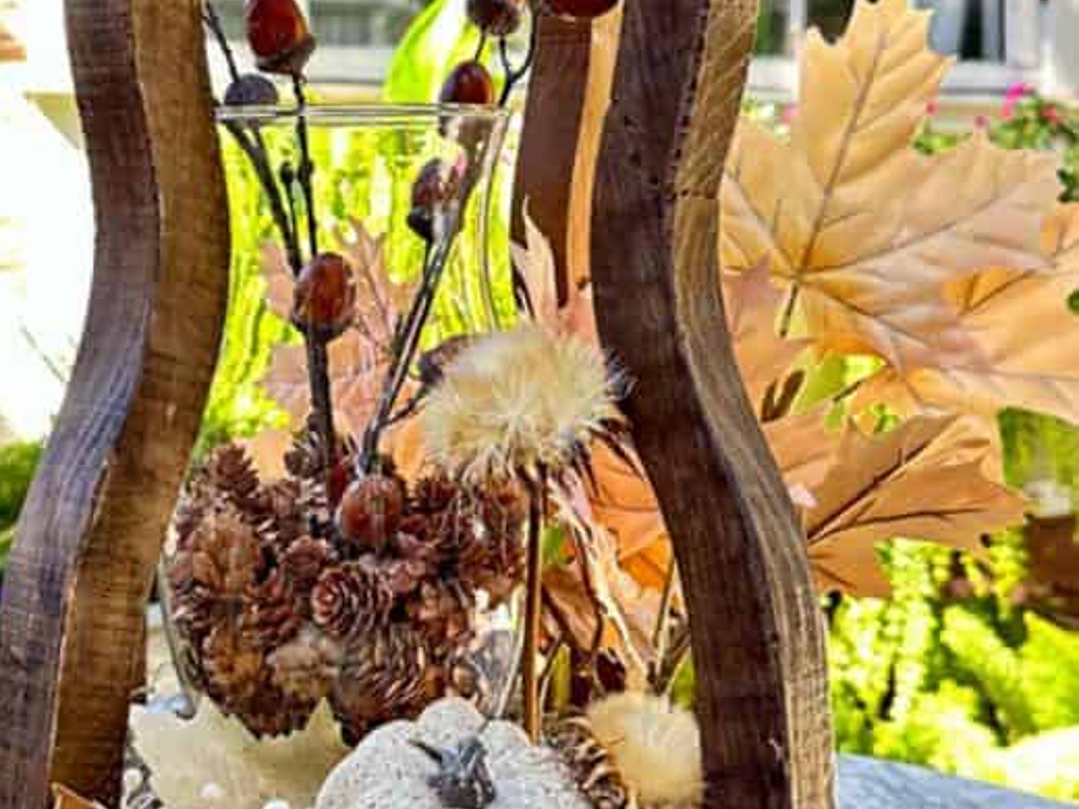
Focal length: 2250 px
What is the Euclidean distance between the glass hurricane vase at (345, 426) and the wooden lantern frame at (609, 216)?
151 millimeters.
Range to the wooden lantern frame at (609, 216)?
734 millimeters.
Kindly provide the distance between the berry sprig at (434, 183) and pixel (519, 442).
129 millimeters.
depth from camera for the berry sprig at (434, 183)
807 millimeters.
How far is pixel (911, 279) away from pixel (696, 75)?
157 millimeters.
